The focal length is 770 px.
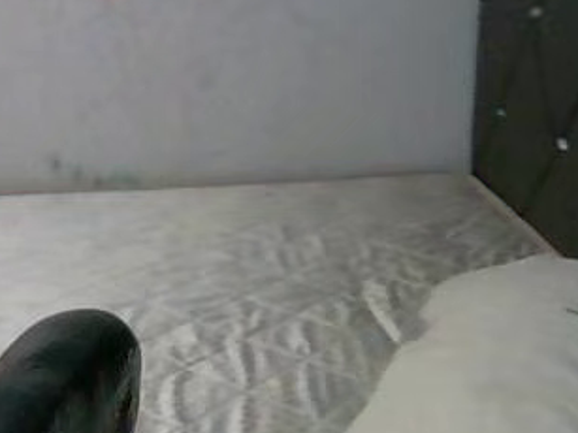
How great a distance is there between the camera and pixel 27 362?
84mm

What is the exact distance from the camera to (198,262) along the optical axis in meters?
1.193

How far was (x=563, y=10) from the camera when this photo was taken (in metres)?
1.152

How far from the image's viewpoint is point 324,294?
3.530 ft

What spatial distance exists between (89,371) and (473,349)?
55.4cm

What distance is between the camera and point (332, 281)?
1117mm

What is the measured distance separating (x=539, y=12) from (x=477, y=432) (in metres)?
0.909

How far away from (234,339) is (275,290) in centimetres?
15.4

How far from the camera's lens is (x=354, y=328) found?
0.976 meters

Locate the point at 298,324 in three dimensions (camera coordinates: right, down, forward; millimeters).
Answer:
(13, 141, 992)

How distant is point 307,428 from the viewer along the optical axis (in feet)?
2.535

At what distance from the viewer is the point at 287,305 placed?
1047mm

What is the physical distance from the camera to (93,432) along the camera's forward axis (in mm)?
86

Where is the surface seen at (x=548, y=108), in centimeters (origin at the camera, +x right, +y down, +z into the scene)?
(40.9, -16.9, 120.6)

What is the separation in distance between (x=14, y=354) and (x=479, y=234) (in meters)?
1.225

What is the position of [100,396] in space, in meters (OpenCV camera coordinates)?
(-0.022, 0.021, 0.089)

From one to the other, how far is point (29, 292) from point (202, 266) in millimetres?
252
